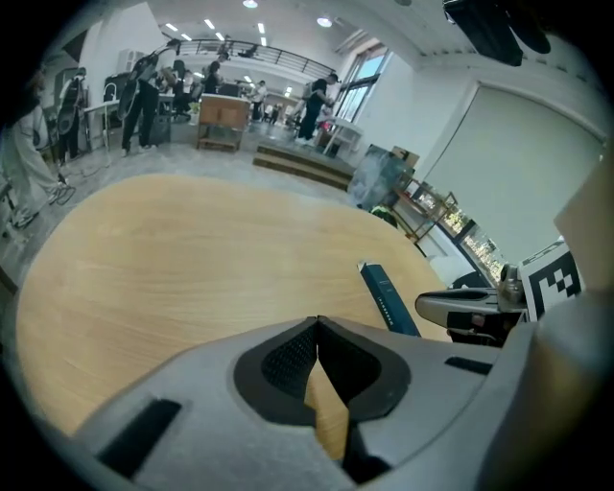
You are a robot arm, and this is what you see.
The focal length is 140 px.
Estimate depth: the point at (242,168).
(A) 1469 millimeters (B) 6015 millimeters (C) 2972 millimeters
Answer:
A
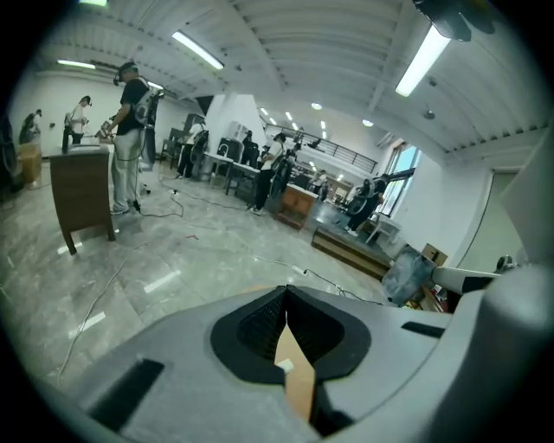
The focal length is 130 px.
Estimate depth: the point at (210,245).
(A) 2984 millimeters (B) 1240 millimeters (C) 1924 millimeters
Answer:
B
